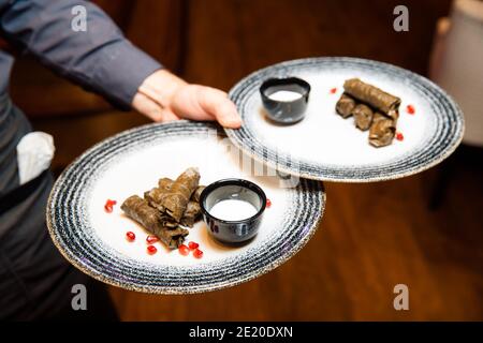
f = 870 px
### How wide is the small ceramic bowl at <233, 194>, so I know how far to open the claw?
65 mm

### Estimate the distance that separates the small ceramic bowl at <233, 194> and the white cloth napkin at <34, 154>.
242 mm

### What's the end-to-end length of the white plate at <142, 175>?
277 mm

### Please report the distance between the lens and the small ceramic bowl at <233, 194>.
920 mm

